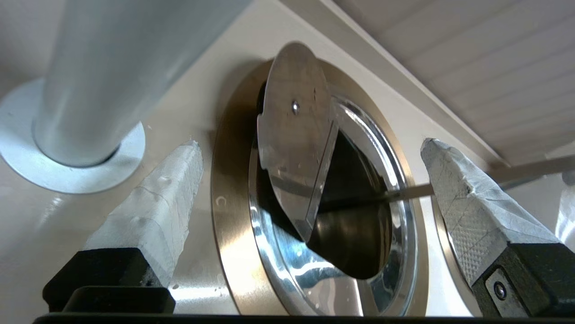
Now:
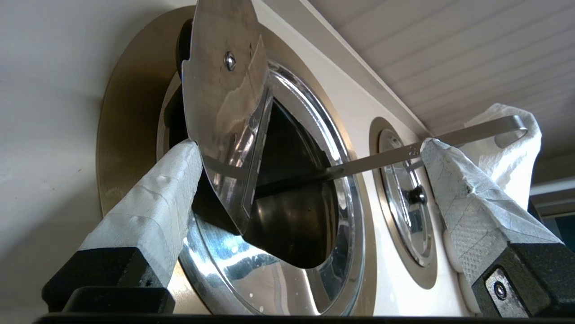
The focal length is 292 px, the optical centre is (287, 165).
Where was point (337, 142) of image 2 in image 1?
[395, 168]
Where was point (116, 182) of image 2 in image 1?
[221, 192]
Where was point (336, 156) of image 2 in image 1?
[394, 182]
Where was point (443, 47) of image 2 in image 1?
[518, 76]
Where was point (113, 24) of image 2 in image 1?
[224, 76]
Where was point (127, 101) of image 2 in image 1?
[231, 134]
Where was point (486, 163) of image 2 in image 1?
[569, 199]
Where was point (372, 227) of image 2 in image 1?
[426, 253]
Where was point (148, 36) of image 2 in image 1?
[246, 84]
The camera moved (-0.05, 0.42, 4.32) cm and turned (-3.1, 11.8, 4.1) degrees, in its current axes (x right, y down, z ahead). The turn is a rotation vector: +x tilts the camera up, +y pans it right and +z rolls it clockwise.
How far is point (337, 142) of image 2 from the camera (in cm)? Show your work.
Same point in image 1: (395, 168)
Lens distortion: small
Corrected for the turn = (395, 168) rotated by (3.1, -11.8, -4.1) degrees = (330, 147)
Disparity in x = 330 - 337 = -7 px, too small to triangulate
Depth by eye: about 33.3 cm
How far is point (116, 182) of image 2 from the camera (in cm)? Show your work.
Same point in image 1: (221, 192)
Lens distortion: small
Corrected for the turn = (221, 192) rotated by (3.1, -11.8, -4.1) degrees = (156, 185)
Disparity in x = 156 - 116 = 40 px
Pixels from centre = 156 - 287 = -131 px
Depth = (focal length * move right - pixels from centre * move ahead) / disparity = (292 * (-0.05) - (-131) * 4.32) / 40 = (-14.6 - (-565.92)) / 40 = 551.32 / 40 = 13.8 cm
